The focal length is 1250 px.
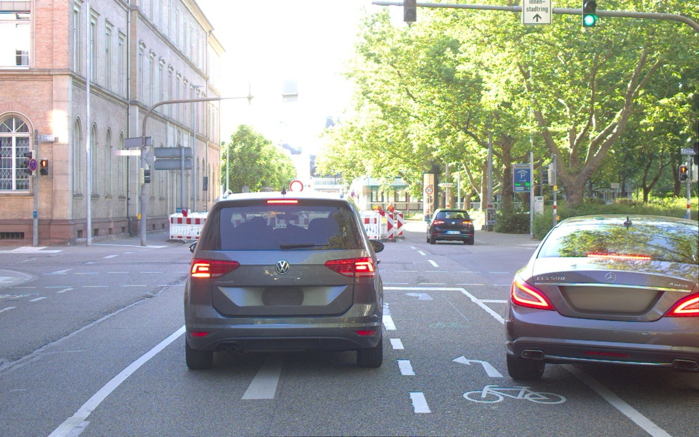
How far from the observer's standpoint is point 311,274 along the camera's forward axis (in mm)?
10554

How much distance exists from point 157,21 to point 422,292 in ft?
131

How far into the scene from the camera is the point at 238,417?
8.85 m

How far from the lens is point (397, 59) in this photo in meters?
69.9

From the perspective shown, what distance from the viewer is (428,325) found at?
15583 millimetres

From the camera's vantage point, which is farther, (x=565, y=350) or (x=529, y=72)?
(x=529, y=72)

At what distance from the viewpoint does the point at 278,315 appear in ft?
34.6

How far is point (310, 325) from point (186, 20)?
60.4 meters

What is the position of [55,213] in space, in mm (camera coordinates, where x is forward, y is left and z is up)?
(43043, 10068, 4)

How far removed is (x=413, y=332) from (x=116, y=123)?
3702cm

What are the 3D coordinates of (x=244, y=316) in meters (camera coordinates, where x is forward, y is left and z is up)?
(10.53, 0.87, -0.86)

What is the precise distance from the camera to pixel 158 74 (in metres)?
59.2

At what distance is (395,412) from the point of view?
9110 millimetres

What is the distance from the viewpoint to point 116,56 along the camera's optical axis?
49964 mm

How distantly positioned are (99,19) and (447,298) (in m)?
26.6

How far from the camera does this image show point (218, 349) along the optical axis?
1059 cm

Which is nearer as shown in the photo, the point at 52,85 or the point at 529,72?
the point at 52,85

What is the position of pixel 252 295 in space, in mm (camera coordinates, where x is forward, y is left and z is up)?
(10565, 803, -683)

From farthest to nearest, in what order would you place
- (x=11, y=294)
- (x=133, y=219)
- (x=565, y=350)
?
(x=133, y=219), (x=11, y=294), (x=565, y=350)

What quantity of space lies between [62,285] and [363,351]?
13922 millimetres

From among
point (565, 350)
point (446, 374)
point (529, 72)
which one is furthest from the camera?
point (529, 72)

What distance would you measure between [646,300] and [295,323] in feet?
9.63

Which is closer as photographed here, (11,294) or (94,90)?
(11,294)
